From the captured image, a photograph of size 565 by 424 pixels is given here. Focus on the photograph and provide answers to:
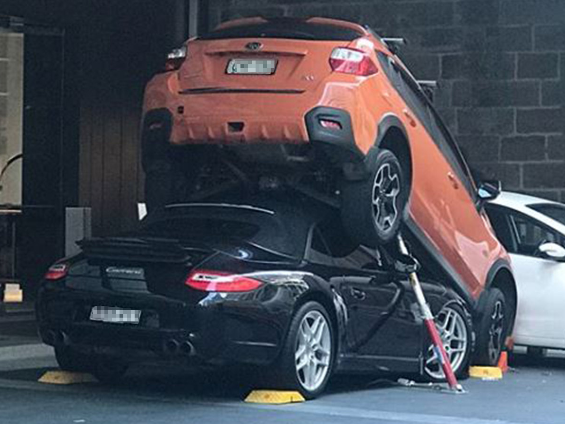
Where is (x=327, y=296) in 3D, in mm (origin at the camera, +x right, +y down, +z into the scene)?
(318, 594, 10585)

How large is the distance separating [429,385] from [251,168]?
2.23 m

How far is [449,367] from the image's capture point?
1142 centimetres

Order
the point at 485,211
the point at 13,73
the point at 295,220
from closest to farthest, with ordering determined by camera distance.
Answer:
the point at 295,220 → the point at 485,211 → the point at 13,73

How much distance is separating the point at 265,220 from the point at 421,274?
1.96 metres

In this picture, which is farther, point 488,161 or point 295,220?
point 488,161

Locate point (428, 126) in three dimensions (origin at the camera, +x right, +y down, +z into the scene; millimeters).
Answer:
(1194, -698, 12237)

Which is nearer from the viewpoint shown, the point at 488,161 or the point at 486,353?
the point at 486,353

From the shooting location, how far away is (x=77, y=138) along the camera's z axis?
1770 cm

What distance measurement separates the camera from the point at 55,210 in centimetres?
1779

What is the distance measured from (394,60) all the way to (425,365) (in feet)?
7.92

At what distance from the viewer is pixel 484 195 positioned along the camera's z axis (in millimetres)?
13328

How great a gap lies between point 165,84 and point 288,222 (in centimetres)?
153

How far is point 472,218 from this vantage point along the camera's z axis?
12.8 metres

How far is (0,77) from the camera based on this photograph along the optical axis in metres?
17.5

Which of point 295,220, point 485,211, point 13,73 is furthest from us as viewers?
point 13,73

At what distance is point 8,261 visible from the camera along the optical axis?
17609 millimetres

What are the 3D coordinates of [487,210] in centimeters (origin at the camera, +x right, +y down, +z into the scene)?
(191, -2, 1398)

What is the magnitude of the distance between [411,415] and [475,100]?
9.07 m

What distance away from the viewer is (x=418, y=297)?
1142cm

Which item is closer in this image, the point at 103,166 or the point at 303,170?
the point at 303,170

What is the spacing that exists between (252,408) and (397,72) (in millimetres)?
3177

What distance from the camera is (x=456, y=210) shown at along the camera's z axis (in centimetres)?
1250
